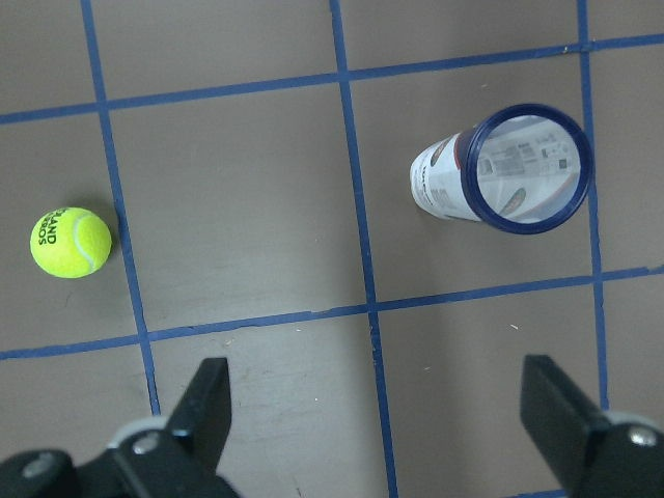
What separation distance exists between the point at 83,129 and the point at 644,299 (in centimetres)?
60.1

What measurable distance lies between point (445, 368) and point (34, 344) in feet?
1.401

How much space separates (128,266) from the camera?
49.1 cm

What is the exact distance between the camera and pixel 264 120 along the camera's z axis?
47.9 cm

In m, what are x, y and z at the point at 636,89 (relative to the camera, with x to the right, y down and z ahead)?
(0.299, -0.159, 0.489)

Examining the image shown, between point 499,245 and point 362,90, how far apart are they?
8.27 inches

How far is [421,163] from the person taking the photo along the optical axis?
16.92 inches

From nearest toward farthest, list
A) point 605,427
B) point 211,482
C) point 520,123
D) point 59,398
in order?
point 211,482, point 605,427, point 520,123, point 59,398

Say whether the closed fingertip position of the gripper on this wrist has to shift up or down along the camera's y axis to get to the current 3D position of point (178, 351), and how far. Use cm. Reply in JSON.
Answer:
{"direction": "down", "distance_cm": 6.9}

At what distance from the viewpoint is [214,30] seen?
468mm

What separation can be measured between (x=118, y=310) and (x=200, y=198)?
0.470 feet

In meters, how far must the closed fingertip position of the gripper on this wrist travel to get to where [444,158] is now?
0.224

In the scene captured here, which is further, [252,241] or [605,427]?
[252,241]

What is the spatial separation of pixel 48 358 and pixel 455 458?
0.443 metres

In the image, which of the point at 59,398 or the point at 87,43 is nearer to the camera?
the point at 87,43

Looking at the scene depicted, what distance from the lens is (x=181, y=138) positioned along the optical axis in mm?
478

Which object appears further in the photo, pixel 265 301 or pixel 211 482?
pixel 265 301

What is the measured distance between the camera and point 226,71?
473mm

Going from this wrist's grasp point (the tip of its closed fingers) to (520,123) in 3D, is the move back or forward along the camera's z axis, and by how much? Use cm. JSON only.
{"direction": "forward", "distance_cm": 13.7}

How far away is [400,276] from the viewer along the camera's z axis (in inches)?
19.77

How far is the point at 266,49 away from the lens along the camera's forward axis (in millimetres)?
472

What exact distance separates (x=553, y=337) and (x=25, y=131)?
1.888 feet

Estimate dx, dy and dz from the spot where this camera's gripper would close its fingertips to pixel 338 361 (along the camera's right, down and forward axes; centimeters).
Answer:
(-1.3, 8.2, 35.1)

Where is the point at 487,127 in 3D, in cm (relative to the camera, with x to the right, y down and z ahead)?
(8.6, -7.0, 28.4)

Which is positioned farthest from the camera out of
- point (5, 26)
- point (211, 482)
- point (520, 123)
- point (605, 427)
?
point (5, 26)

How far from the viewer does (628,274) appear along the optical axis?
1.677 ft

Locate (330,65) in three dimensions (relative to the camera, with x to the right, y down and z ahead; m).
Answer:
(-0.010, -0.178, 0.475)
